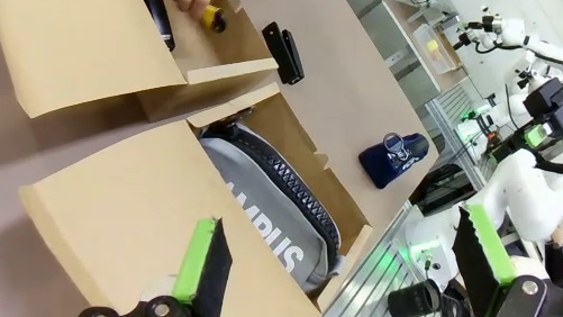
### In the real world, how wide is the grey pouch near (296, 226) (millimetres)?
64 millimetres

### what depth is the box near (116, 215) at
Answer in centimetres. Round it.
26 centimetres

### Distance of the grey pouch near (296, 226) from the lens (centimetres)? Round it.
40 centimetres

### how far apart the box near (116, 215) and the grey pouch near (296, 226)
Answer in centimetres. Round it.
19 centimetres

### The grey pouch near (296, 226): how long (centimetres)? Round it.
20 centimetres

